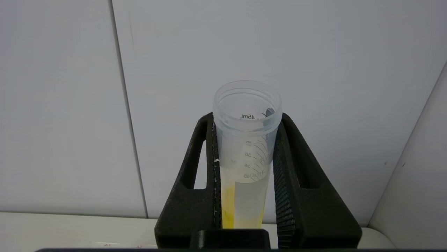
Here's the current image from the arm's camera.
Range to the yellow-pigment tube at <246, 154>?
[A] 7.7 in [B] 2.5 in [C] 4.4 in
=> [C]
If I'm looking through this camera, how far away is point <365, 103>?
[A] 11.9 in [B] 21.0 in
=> [A]
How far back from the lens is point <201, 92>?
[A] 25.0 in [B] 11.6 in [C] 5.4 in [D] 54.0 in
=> [B]
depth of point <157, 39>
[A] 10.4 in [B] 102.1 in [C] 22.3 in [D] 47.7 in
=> [A]
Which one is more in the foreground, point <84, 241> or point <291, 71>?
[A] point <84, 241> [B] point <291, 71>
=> [B]
